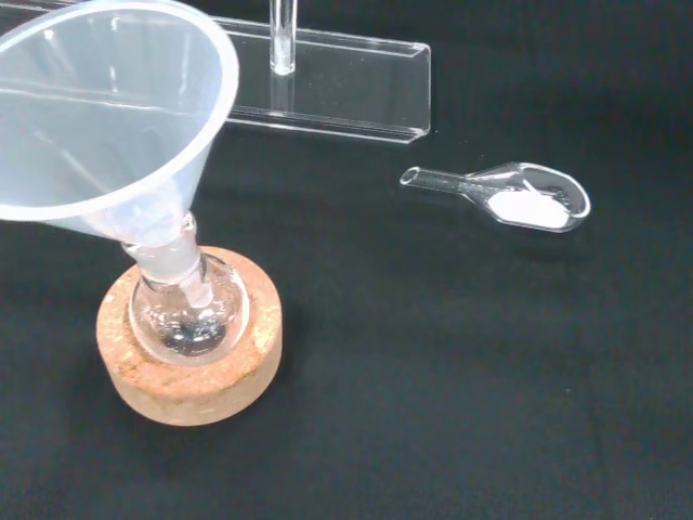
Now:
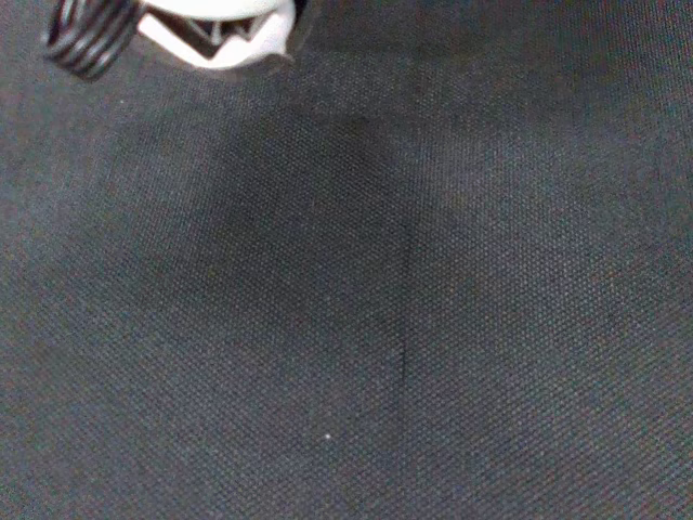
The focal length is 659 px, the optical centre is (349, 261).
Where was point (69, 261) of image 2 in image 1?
[467, 327]
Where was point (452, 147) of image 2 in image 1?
[591, 296]
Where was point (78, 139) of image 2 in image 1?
[453, 282]
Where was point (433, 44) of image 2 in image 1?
[576, 256]
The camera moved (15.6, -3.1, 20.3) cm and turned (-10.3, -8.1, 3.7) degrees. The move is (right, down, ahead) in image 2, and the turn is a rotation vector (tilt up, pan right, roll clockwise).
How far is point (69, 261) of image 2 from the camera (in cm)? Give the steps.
In image 1: (467, 327)
Lens distortion: small
With the camera's turn undone = (467, 327) rotated by (10.3, 8.1, -3.7) degrees = (567, 197)
Disparity in x = 567 - 69 = 498 px
Pixels from centre = 567 - 349 = 218 px
Depth = (focal length * move right - pixels from centre * move ahead) / disparity = (659 * 15.6 - 218 * 20.3) / 498 = (10280.4 - 4425.4) / 498 = 5855 / 498 = 11.8 cm
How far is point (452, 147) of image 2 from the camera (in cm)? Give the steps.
In image 1: (591, 296)
Lens distortion: small
With the camera's turn undone = (591, 296) rotated by (10.3, 8.1, -3.7) degrees = (704, 155)
Disparity in x = 704 - 452 = 252 px
Pixels from centre = 704 - 349 = 355 px
Depth = (focal length * move right - pixels from centre * move ahead) / disparity = (659 * 15.6 - 355 * 20.3) / 252 = (10280.4 - 7206.5) / 252 = 3073.9 / 252 = 12.2 cm
